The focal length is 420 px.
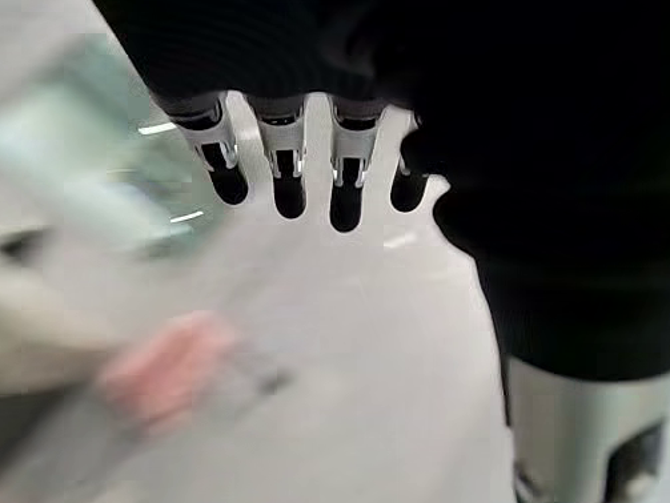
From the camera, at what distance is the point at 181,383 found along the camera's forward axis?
107.7 cm

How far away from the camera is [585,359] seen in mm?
75

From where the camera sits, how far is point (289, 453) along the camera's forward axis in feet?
3.677

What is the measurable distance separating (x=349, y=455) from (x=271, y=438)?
0.227 meters

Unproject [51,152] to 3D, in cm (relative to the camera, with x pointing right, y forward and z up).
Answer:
(-73.9, 109.6, 25.8)

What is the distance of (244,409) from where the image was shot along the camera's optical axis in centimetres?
111.4

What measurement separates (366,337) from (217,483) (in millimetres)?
554

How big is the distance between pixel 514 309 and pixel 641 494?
0.063 m

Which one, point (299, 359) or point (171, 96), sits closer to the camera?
point (171, 96)

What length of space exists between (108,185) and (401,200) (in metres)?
1.153

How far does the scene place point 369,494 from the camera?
1142mm

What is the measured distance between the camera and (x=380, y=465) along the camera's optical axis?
115.6 cm

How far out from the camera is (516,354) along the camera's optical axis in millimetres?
85

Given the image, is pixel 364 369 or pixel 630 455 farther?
pixel 364 369

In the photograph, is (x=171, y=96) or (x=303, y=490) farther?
(x=303, y=490)

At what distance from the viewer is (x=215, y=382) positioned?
1.111 metres

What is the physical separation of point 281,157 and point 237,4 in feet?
0.292

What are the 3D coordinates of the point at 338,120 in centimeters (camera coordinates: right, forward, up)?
(0.1, 11.3, 3.5)

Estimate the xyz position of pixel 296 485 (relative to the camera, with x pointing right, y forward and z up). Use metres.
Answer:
(-0.104, 1.110, -0.641)

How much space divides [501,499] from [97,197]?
1305mm

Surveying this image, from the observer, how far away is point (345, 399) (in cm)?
115.9

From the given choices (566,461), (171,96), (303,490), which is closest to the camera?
(171,96)

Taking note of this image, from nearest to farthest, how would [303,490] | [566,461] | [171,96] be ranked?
[171,96] < [566,461] < [303,490]
